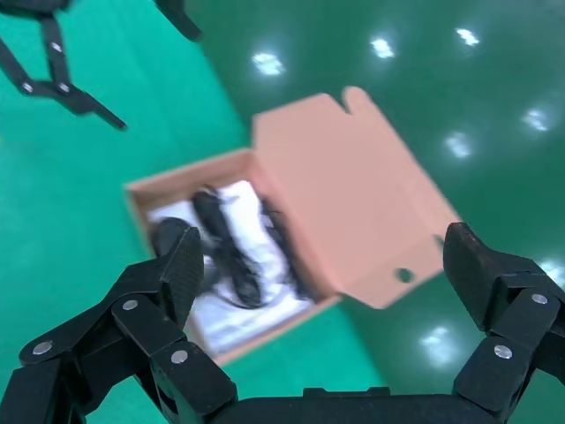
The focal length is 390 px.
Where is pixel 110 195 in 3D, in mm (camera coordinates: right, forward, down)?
(-230, 526, -22)

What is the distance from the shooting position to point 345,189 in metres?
0.556

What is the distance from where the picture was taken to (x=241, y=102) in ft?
2.208

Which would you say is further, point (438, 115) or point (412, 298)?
point (438, 115)

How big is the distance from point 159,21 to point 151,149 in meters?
0.294

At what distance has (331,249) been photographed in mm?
506

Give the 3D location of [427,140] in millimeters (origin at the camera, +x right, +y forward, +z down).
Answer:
(264, 687, -129)

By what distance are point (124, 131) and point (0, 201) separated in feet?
0.599

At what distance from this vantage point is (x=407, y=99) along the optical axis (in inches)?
28.84

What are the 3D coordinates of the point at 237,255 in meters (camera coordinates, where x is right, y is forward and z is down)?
(-0.060, 0.522, 0.059)

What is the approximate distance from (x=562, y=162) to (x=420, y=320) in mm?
434

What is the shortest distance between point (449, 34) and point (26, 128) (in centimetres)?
80.2

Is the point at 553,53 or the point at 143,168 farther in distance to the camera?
the point at 553,53

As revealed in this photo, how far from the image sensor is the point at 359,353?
0.505 meters

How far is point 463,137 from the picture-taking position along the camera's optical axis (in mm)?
700

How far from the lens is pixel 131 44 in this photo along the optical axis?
67.1 centimetres

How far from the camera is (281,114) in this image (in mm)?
596

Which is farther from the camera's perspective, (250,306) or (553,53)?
(553,53)

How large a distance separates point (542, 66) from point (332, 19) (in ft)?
1.518

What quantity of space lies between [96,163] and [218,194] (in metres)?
0.171

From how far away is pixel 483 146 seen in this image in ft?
2.276
